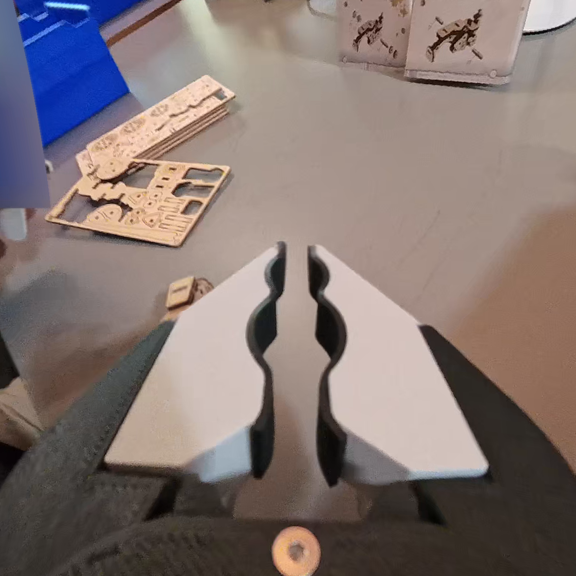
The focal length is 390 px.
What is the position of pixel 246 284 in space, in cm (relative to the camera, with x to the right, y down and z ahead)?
(-1.1, -0.1, 10.9)

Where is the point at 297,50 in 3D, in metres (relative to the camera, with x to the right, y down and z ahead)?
(0.012, -0.285, 0.464)

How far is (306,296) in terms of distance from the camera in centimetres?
23.8

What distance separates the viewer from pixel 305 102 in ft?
1.25

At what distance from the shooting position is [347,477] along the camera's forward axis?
0.08 meters

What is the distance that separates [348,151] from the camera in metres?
0.31

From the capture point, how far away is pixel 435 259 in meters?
0.22

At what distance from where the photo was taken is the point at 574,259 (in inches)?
7.64

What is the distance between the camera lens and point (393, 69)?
1.197 ft

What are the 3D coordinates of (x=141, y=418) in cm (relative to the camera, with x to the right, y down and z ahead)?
(-2.6, 2.4, 7.3)

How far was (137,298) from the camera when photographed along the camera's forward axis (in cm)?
28.8

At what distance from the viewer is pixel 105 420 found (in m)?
0.07
